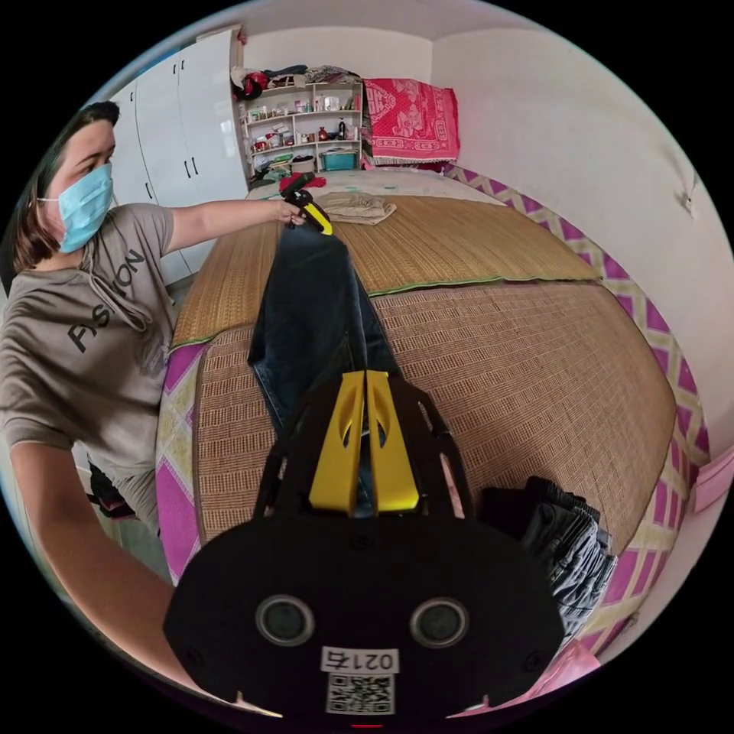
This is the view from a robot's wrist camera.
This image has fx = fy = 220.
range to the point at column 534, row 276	860 millimetres
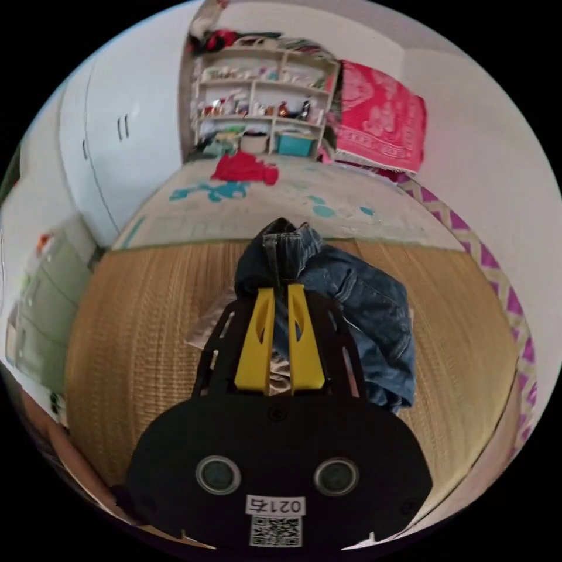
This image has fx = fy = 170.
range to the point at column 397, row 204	1250 millimetres
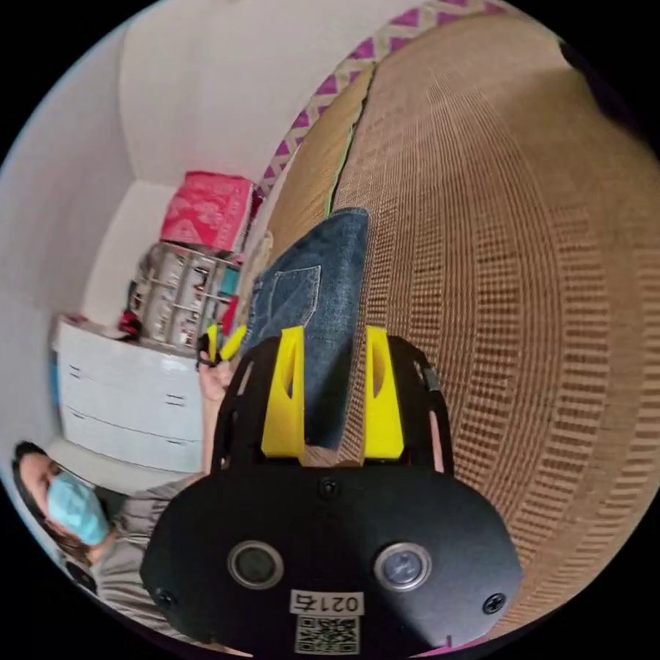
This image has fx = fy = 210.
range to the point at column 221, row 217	2588 millimetres
